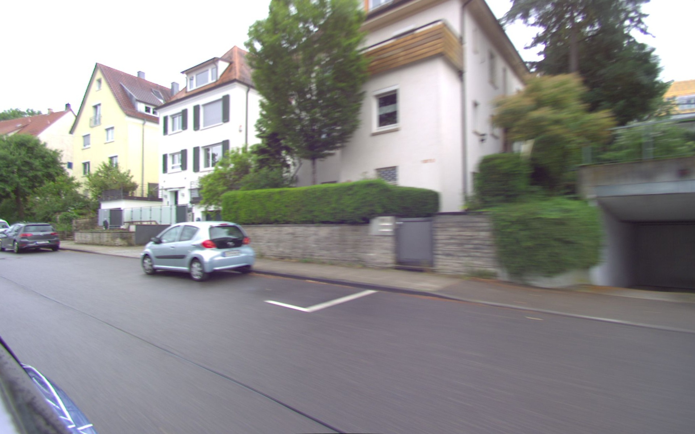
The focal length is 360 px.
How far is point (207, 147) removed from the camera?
2471 centimetres

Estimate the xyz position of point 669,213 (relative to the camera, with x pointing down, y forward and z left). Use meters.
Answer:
(-0.06, 10.55, -9.56)

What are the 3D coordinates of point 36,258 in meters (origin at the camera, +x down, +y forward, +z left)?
(1.82, 15.74, 13.33)

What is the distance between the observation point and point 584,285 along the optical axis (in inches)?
314

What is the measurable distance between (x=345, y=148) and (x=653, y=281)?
13.4 m

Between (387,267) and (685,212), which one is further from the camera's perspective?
(685,212)

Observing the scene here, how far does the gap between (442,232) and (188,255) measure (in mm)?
6198

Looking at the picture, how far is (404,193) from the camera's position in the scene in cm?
1053

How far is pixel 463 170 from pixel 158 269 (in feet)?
35.6

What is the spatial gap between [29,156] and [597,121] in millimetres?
40152

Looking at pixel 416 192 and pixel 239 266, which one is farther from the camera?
pixel 416 192

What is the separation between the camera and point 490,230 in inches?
308

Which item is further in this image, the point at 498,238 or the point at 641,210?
the point at 641,210

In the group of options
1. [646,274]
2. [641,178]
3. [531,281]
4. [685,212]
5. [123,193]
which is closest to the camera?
[531,281]

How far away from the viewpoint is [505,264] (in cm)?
759

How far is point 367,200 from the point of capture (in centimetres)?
979

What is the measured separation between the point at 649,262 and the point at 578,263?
10858mm

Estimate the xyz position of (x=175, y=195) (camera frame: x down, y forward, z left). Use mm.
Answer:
(-1482, 27531, 12732)

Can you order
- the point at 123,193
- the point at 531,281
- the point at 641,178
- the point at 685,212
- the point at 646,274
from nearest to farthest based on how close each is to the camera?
1. the point at 531,281
2. the point at 641,178
3. the point at 685,212
4. the point at 646,274
5. the point at 123,193

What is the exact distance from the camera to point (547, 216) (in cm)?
709

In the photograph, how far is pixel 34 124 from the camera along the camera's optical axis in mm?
50617

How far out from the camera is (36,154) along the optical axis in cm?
3162

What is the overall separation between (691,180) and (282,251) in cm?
1090
